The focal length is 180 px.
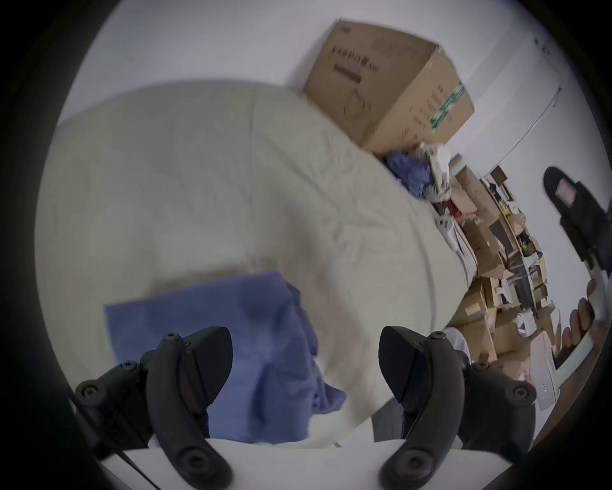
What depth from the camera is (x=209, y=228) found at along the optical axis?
228mm

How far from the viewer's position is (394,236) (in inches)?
15.21

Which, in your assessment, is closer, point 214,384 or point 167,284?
point 214,384

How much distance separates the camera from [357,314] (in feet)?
0.84

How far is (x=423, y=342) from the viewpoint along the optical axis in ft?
0.22

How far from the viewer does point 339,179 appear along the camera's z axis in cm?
40.3

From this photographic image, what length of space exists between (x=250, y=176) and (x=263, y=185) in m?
0.03

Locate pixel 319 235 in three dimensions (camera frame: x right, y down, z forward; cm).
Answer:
(2.2, -1.7, 29.8)

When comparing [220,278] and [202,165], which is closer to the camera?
[220,278]

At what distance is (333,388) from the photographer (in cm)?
18.1

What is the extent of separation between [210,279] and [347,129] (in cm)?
70.4

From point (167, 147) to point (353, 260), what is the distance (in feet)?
1.40

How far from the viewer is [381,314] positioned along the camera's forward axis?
0.27 meters

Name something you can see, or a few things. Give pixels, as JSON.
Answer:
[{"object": "shirt", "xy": [232, 318]}]

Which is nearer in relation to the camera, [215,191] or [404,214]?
[215,191]

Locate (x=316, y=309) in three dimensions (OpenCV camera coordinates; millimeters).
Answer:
(14, 87, 236)

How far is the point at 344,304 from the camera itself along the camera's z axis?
256mm

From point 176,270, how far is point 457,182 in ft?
5.45
